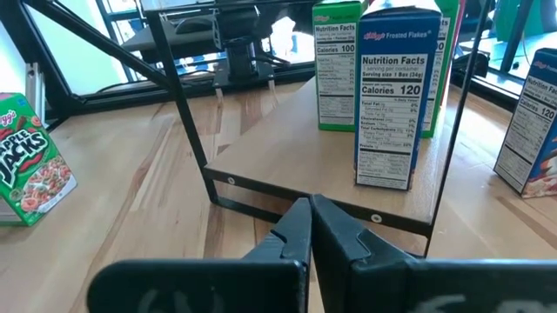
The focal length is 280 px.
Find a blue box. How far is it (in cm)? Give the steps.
Location: (392, 96)
Endpoints: (360, 87), (424, 96)
Span in pixels = sqrt((424 - 360)^2 + (96 - 87)^2) = 65 px
Real span ≈ 3.8 cm
Distance = focal length * real span / span in pixels = 280 * 3.8 / 65 = 16.4 cm
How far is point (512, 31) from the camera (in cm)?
280.4
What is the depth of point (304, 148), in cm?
27.9
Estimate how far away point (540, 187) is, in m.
0.246
